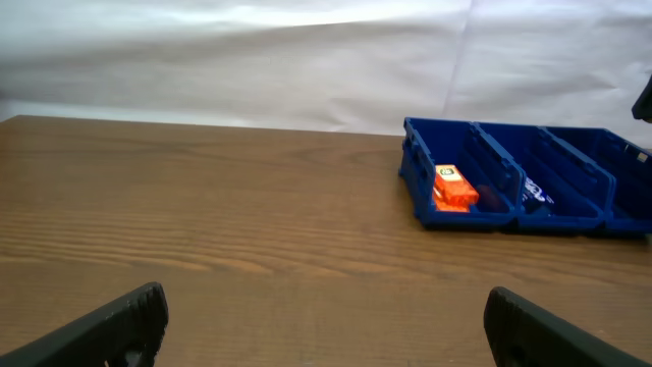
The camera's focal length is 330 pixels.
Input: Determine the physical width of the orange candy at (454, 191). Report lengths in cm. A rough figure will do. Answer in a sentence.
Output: Edge to edge, the orange candy at (454, 191) spans 5 cm.
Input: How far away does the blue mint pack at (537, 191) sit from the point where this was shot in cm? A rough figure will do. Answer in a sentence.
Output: In camera coordinates, the blue mint pack at (537, 191) has a depth of 40 cm.
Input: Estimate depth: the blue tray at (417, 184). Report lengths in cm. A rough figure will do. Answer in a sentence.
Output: In this image, the depth of the blue tray at (417, 184) is roughly 41 cm.
